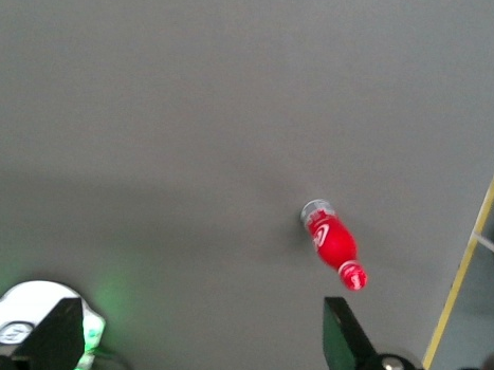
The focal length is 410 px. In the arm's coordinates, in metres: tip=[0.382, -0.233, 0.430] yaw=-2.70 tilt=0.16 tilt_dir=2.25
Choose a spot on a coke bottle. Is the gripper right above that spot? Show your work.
Coke bottle: pixel (333, 240)
Spot straight below the gripper: (207, 115)
Error right in the image ≈ 0.154 m
Error up in the image ≈ -0.142 m
Image right, in the arm's axes = (cos(yaw), sin(yaw)) = (cos(-2.70), sin(-2.70)) = (-0.904, -0.427)
Image up, in the arm's axes = (-sin(yaw), cos(yaw)) = (0.427, -0.904)
Move = error right × image right + error up × image up = 0.154 × (-0.904, -0.427) + (-0.142) × (0.427, -0.904) = (-0.200, 0.063) m
Target = tip + move = (0.382, -0.233) + (-0.200, 0.063) = (0.182, -0.170) m
Length of the move = √((-0.200)² + 0.063²) = 0.210 m
Lined up (within 0.02 m)? 0.210 ≥ 0.02, so no
